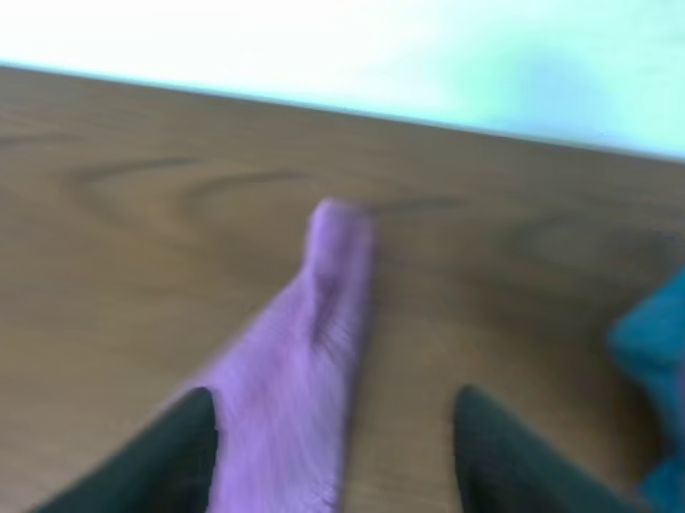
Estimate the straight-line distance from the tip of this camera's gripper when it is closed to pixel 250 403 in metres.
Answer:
0.19

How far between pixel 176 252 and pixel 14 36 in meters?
0.27

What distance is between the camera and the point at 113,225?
1.102 ft

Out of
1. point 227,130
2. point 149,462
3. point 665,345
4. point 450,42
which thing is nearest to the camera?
point 149,462

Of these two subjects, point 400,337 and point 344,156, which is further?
point 344,156

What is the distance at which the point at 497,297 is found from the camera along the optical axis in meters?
0.31

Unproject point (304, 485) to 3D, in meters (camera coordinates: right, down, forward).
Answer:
(-0.021, 0.127, 0.256)

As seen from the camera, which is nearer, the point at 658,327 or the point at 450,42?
the point at 658,327

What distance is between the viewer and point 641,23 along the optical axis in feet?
0.95

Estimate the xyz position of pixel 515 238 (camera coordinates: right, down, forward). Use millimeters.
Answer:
(121, -12, 326)

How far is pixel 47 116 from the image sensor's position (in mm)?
380

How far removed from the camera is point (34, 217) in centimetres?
34.0

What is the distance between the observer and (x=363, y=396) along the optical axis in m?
0.28

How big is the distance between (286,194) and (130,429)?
0.615 ft

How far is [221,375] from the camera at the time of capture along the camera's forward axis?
11.33 inches

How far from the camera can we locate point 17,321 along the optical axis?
30.7 centimetres

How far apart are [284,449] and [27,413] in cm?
16.7

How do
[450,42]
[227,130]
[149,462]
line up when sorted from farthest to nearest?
[227,130]
[450,42]
[149,462]

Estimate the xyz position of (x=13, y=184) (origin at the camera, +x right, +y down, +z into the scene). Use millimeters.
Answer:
(-258, -57, 352)

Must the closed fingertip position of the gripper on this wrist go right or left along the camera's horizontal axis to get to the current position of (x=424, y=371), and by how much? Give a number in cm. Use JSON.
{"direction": "right", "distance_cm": 5.4}

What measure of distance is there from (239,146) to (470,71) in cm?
18.3

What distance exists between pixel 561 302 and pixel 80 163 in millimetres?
370

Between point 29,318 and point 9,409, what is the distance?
6.0 centimetres

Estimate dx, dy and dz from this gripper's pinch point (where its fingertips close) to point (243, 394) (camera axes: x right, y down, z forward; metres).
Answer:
(-0.057, 0.048, 0.182)

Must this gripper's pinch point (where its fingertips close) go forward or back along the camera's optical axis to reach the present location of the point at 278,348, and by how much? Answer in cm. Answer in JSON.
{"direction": "forward", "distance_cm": 19.4}

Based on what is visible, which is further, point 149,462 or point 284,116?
point 284,116

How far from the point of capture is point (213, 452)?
9.2 cm
